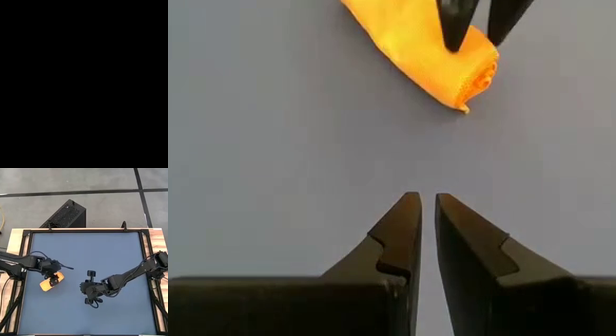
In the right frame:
[request] Say how far the tool tip is from the towel seen at column 418, row 36. Give it in centimetres. Just the number.
[reply] 19.2
